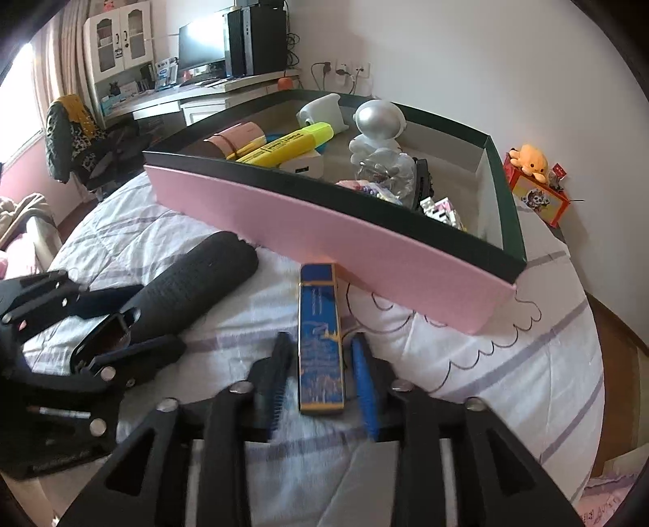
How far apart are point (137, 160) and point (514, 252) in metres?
1.85

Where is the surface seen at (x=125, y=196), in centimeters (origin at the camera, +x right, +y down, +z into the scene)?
(-21.1, -8.8, 20.2)

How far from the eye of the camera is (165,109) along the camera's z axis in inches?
32.27

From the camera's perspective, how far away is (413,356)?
4.50 inches

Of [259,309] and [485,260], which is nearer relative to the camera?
[485,260]

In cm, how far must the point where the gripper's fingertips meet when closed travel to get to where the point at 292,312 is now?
2.4

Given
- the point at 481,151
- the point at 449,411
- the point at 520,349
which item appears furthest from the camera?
the point at 481,151

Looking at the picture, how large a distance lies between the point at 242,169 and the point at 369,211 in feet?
0.23

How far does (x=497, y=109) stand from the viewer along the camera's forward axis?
679mm

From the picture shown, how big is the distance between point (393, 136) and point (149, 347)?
24.2 centimetres

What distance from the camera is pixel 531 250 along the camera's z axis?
163 millimetres

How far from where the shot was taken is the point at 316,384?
94mm

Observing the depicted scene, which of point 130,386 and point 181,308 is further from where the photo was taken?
point 181,308

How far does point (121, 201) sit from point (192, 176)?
13.9cm

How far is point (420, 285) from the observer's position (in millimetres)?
116

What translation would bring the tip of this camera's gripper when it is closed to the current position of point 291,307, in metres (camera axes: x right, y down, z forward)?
(-0.016, -0.021, 0.003)

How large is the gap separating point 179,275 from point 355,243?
0.10 meters

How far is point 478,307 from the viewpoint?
0.10 meters

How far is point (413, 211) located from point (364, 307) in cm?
5.9

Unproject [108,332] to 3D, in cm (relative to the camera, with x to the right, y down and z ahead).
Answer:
(-11.8, 3.1, 10.1)

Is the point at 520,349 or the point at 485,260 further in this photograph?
the point at 520,349

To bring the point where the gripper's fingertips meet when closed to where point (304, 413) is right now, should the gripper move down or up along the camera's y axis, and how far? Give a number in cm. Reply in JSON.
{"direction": "down", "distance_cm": 2.0}

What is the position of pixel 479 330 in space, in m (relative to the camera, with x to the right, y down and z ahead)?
(0.088, 0.029, 0.115)

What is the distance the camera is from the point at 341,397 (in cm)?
9.2

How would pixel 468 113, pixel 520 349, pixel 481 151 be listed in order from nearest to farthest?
pixel 520 349, pixel 481 151, pixel 468 113

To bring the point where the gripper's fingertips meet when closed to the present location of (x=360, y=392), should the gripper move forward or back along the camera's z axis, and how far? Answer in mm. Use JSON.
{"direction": "back", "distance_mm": 40}

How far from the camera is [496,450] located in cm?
4.6
